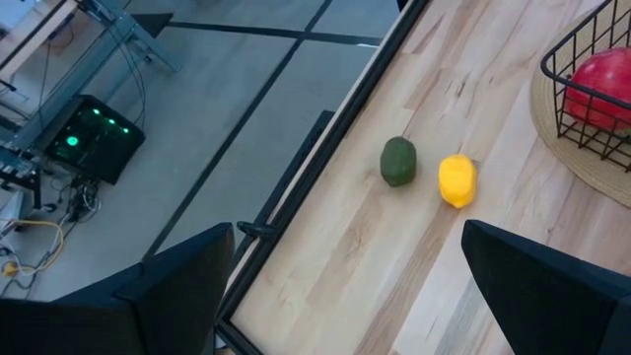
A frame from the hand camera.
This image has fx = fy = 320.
1. With the picture turned half a revolution, where would the red toy apple lie relative to the gripper, right or left?
Left
2. Should the camera pan left to bring the yellow toy lemon to the centre of the shot?
No
3. Would it be wrong to say the yellow toy lemon is in the left half of the picture?
Yes
